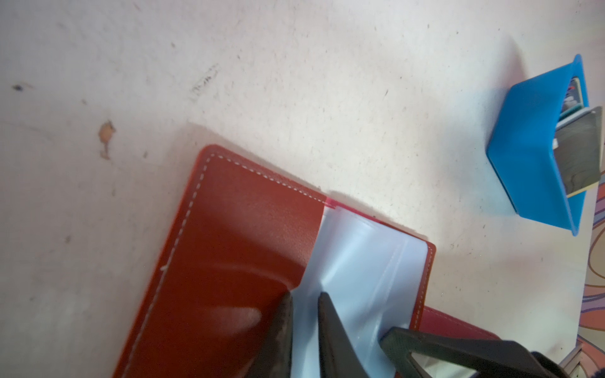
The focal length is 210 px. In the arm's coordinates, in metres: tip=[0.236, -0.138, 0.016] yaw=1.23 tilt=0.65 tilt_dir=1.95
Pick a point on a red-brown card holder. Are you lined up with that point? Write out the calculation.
Red-brown card holder: at (235, 235)
Going straight down, the gripper lands at: (299, 305)
Gap right in the image ≈ -0.028 m
Gap up in the image ≈ 0.035 m
Image right, in the arm's axes = (cos(yaw), sin(yaw)) = (cos(1.23), sin(1.23)) = (0.334, 0.942)
Image up, in the arm's axes = (-sin(yaw), cos(yaw)) = (-0.942, 0.334)
Move = gap right × image right + gap up × image up = -0.028 × (0.334, 0.942) + 0.035 × (-0.942, 0.334) = (-0.042, -0.015) m
New position = tip + move = (0.236, -0.138) + (-0.042, -0.015) = (0.194, -0.153) m
Distance to move = √((-0.042)² + (-0.015)²) = 0.045 m
Lined up (within 0.02 m)? 0.045 ≥ 0.02, so no
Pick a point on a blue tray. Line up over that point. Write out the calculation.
Blue tray: at (530, 153)
Going straight down, the gripper lands at: (299, 305)
Gap right in the image ≈ 0.183 m
Gap up in the image ≈ 0.070 m
Image right, in the arm's axes = (cos(yaw), sin(yaw)) = (cos(1.23), sin(1.23)) = (0.334, 0.942)
Image up, in the arm's axes = (-sin(yaw), cos(yaw)) = (-0.942, 0.334)
Move = gap right × image right + gap up × image up = 0.183 × (0.334, 0.942) + 0.070 × (-0.942, 0.334) = (-0.005, 0.196) m
New position = tip + move = (0.236, -0.138) + (-0.005, 0.196) = (0.231, 0.058) m
Distance to move = √((-0.005)² + 0.196²) = 0.196 m
Lined up to begin with (within 0.02 m)? 0.196 ≥ 0.02, so no
